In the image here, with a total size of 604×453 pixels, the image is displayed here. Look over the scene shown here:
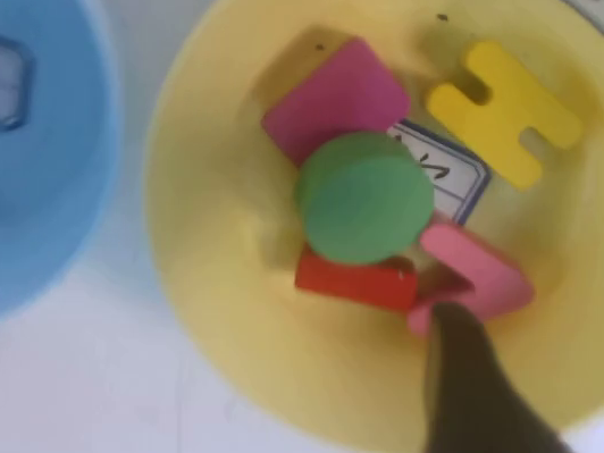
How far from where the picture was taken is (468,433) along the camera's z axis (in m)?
0.074

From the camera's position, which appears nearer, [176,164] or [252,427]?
[176,164]

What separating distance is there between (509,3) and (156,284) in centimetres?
12.1

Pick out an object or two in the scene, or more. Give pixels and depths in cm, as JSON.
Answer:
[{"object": "magenta square", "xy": [335, 95], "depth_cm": 16.7}, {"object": "green disc", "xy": [366, 198], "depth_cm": 16.3}, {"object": "yellow bowl", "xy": [221, 316], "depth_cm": 16.6}]

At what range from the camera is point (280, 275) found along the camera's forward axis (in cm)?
19.3

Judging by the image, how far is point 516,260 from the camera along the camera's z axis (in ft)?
0.614

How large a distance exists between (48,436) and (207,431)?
0.052 m

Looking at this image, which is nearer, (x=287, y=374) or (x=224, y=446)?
(x=287, y=374)

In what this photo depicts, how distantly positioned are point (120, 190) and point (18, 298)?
0.153ft

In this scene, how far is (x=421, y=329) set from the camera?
18.6 centimetres

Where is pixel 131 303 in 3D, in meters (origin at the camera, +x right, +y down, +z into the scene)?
(-0.051, 0.023, 0.204)

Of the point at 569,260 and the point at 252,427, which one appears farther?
the point at 252,427

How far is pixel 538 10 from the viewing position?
15.0 cm

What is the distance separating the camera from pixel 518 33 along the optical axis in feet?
0.529

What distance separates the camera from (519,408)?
8.0cm

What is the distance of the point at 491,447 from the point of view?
2.79 inches

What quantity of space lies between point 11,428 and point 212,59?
0.146 meters

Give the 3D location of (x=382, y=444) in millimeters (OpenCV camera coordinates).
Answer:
(19, 51, 163)
